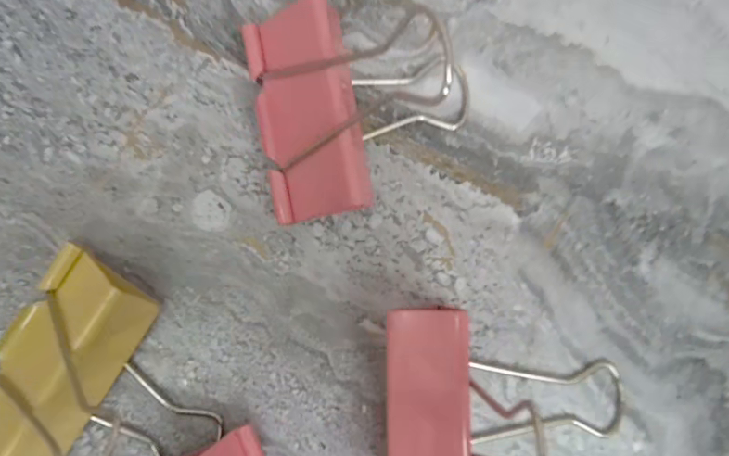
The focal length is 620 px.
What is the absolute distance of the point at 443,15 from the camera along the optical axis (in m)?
0.174

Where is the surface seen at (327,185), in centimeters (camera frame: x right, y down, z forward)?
(-1.0, -0.9, 15.2)

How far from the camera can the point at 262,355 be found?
16.4cm

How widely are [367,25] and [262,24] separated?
1.16 inches

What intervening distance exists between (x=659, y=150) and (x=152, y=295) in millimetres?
145

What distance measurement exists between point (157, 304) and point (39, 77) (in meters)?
0.064

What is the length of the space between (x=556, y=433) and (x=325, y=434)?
64mm

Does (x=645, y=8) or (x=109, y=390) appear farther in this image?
(x=645, y=8)

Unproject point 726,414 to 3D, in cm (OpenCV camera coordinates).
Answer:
(10.1, 4.9, 18.1)

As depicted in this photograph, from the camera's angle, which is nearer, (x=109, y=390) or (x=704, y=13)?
(x=109, y=390)

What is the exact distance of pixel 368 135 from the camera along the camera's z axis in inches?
6.61

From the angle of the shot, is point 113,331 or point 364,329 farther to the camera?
point 364,329

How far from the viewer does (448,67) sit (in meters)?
0.174

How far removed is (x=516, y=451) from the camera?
6.77 inches

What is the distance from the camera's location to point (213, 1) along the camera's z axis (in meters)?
0.166

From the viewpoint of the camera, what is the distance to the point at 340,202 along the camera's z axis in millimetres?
150

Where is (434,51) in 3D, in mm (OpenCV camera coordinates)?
(19, -45, 173)

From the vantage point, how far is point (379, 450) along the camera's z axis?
16.7 cm

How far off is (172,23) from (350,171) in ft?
0.207

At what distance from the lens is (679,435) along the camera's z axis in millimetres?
179

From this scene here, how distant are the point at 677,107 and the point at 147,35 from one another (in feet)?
0.487
